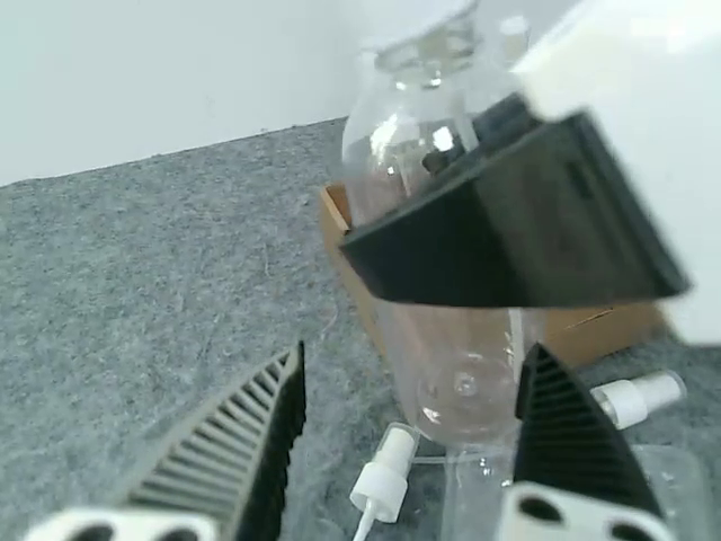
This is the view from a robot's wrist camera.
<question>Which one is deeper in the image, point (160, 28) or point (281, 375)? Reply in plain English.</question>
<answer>Between point (160, 28) and point (281, 375), the one that lies farther from the camera is point (160, 28).</answer>
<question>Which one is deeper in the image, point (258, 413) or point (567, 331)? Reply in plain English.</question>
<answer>Between point (258, 413) and point (567, 331), the one that lies farther from the camera is point (567, 331).</answer>
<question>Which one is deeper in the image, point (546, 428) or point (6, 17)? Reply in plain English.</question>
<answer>Between point (546, 428) and point (6, 17), the one that lies farther from the camera is point (6, 17).</answer>
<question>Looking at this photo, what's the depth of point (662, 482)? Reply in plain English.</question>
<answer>Measured from the camera, point (662, 482) is 0.224 metres away.</answer>
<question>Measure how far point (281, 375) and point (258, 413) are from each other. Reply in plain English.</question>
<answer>The estimated distance from point (258, 413) to point (281, 375) is 0.014 metres.</answer>
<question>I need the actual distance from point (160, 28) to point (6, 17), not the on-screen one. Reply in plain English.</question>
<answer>The estimated distance from point (6, 17) to point (160, 28) is 0.098 metres.</answer>
